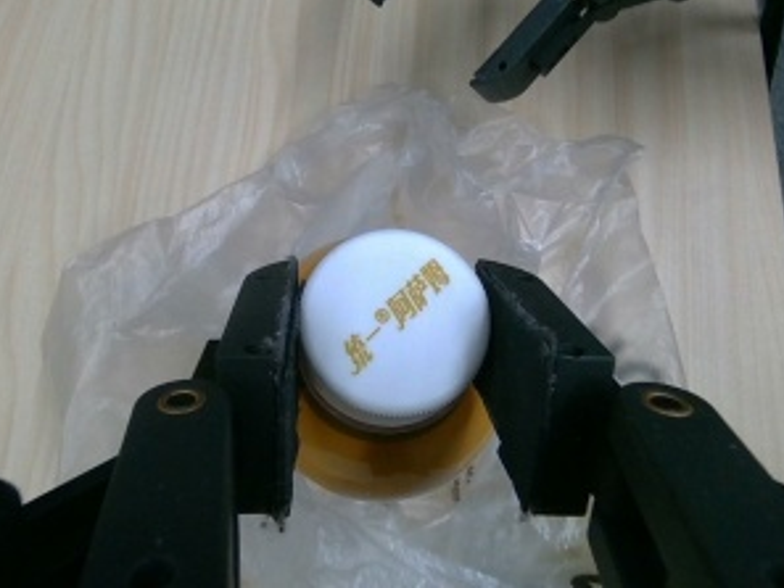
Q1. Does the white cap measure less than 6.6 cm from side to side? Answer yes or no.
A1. yes

